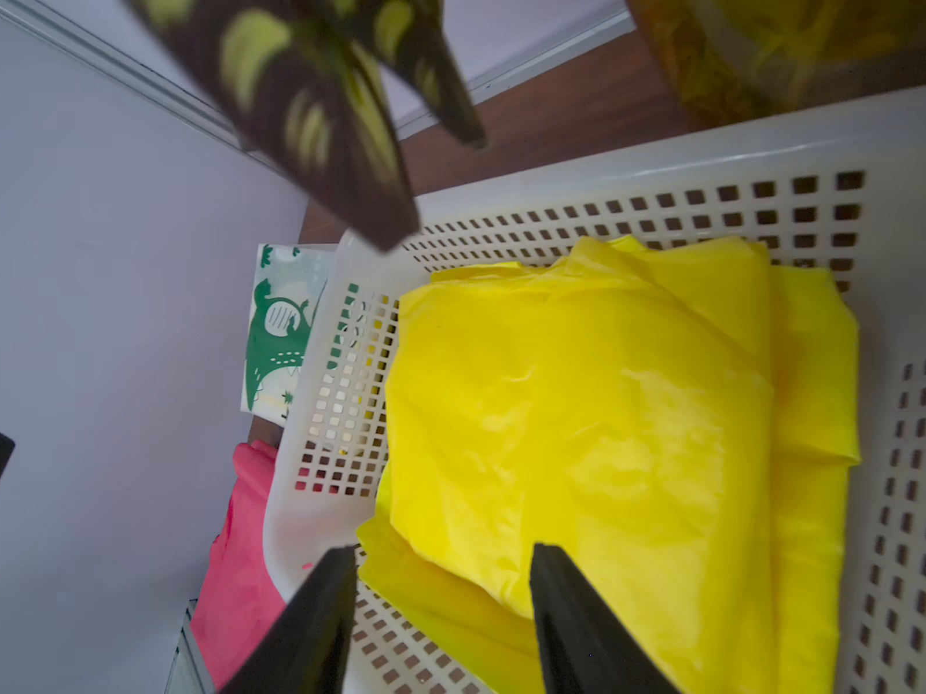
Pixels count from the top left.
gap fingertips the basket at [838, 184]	16.9 cm
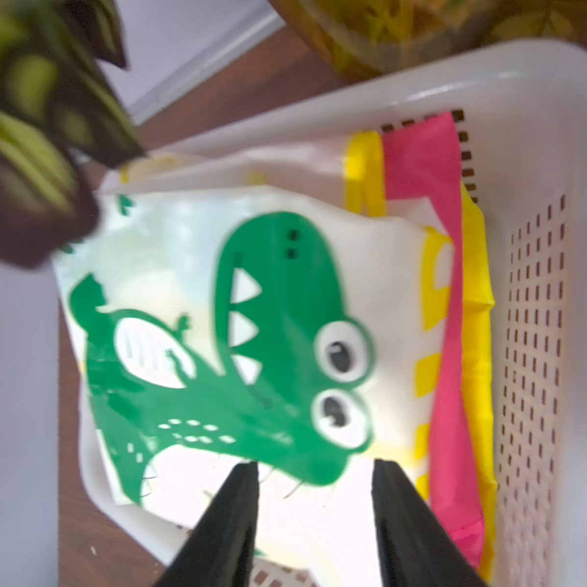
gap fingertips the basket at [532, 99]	14.5 cm
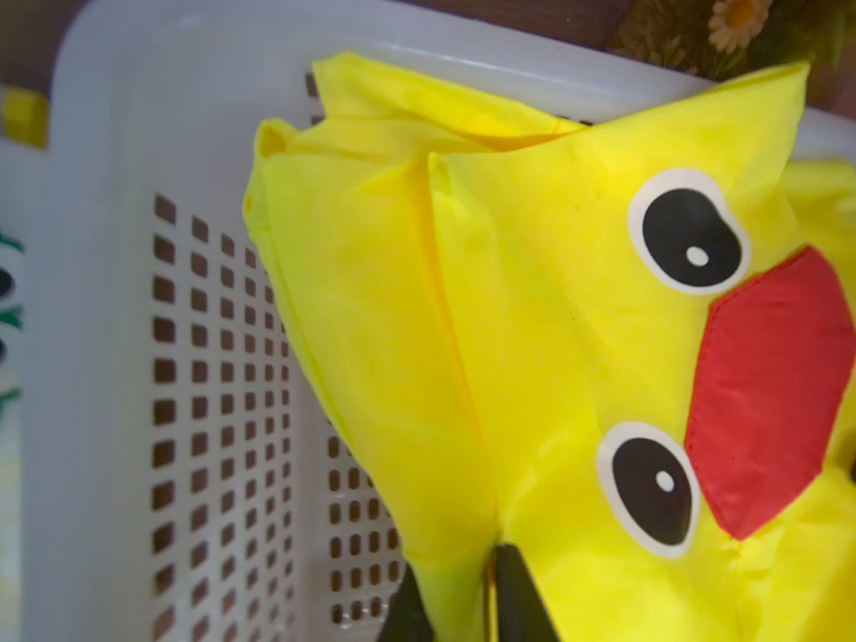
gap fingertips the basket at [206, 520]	8.3 cm
